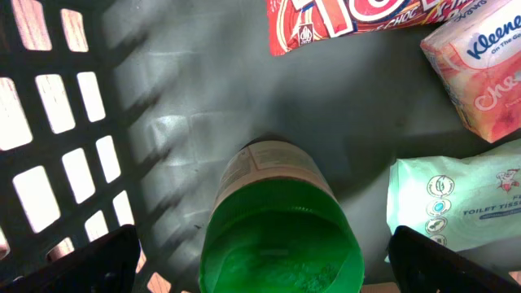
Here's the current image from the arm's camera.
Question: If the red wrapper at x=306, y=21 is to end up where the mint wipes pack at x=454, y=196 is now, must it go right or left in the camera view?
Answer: right

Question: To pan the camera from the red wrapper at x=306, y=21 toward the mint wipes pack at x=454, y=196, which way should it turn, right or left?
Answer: right

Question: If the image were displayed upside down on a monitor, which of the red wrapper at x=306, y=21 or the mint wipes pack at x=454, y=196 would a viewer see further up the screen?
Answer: the mint wipes pack

